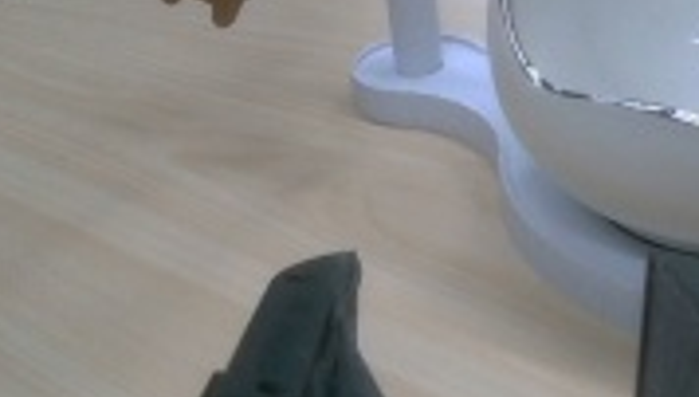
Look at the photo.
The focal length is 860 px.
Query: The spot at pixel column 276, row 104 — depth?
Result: 14.9 inches
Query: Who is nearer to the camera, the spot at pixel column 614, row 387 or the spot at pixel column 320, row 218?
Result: the spot at pixel column 614, row 387
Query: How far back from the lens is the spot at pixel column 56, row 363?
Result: 10.1 inches
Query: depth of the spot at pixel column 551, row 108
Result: 8.2 inches
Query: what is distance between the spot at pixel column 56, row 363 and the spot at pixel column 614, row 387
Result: 6.3 inches
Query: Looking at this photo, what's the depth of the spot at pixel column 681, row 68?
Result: 10.5 inches
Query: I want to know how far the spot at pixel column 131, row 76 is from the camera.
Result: 16.8 inches
